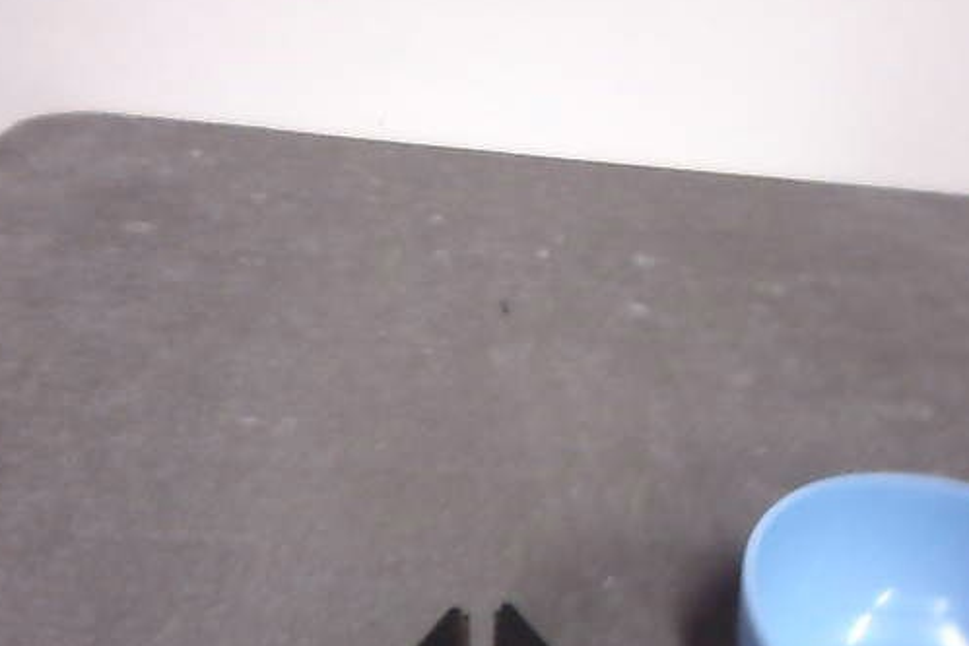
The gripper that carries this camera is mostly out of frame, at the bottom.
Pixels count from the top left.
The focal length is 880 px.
1. What about the blue bowl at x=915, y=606, within 55 cm of the jaw tips? Format: JSON
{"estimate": true}
